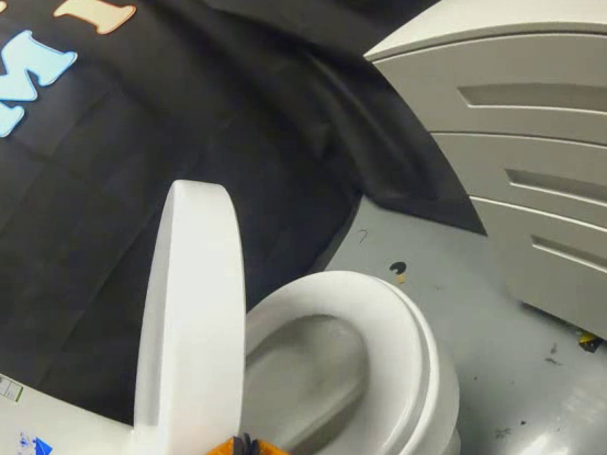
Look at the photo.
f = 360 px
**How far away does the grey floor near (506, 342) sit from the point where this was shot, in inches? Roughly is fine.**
24 inches

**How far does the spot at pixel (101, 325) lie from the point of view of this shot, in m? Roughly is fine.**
0.97 meters

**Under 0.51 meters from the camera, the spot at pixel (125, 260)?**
no

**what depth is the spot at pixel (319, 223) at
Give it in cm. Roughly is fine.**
133 centimeters

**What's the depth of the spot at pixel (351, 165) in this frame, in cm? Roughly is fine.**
131 centimeters

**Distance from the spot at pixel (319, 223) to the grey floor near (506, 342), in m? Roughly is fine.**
0.84 meters

